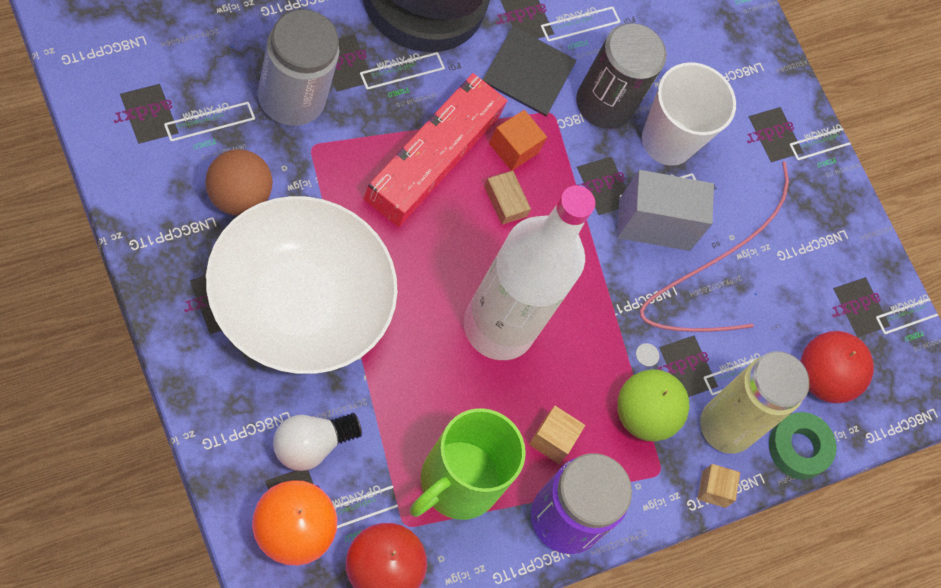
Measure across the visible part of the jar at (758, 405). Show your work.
True span: about 5.9 cm
Edge pixels: (734, 380), (776, 425)
Span in the image = sqrt((776 - 734)^2 + (425 - 380)^2) = 62 px
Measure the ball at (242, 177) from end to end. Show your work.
True span: about 6.4 cm
Edge pixels: (209, 195), (266, 165)
Span in the image = sqrt((266 - 209)^2 + (195 - 165)^2) = 64 px
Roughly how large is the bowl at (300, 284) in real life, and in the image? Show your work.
True span: about 18.6 cm
Edge pixels: (206, 284), (396, 284)
Span in the image = 396 - 206 = 190 px
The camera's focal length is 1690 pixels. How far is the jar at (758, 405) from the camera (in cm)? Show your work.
Depth = focal length * true span / span in the image = 1690 * 5.9 / 62 = 160.8 cm
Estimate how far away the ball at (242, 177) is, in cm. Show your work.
Depth = focal length * true span / span in the image = 1690 * 6.4 / 64 = 169.0 cm
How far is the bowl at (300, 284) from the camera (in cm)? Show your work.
Depth = focal length * true span / span in the image = 1690 * 18.6 / 190 = 165.4 cm
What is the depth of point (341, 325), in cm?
168.6
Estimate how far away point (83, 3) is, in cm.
176.6
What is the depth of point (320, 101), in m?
1.733
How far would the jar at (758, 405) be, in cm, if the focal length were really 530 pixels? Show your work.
Depth = focal length * true span / span in the image = 530 * 5.9 / 62 = 50.4 cm
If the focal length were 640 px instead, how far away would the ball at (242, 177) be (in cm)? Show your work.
Depth = focal length * true span / span in the image = 640 * 6.4 / 64 = 64.0 cm
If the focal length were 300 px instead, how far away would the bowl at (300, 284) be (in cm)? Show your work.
Depth = focal length * true span / span in the image = 300 * 18.6 / 190 = 29.4 cm
